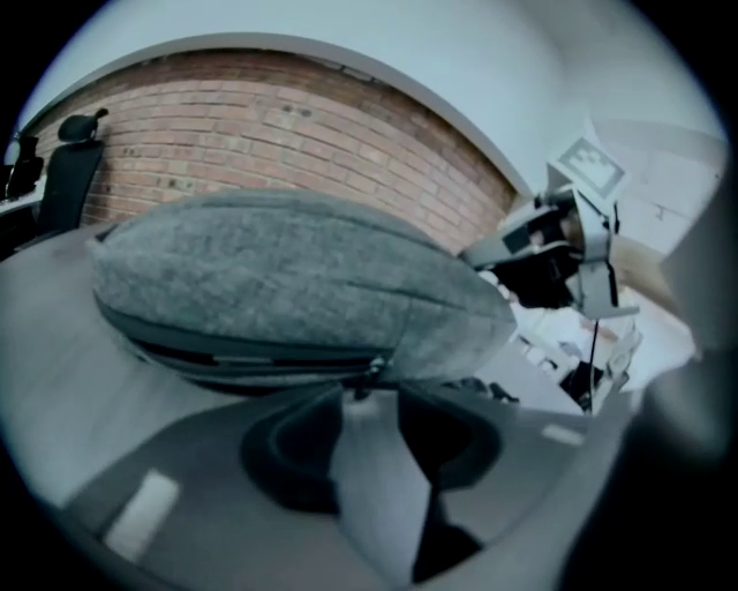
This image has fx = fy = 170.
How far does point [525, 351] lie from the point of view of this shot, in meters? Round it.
about 1.09 meters
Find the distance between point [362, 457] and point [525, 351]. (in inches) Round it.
about 64 inches
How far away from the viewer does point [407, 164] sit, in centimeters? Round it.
about 57 centimeters
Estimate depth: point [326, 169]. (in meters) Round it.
about 0.52 meters
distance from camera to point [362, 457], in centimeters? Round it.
about 11 centimeters
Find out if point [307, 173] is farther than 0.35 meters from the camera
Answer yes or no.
yes
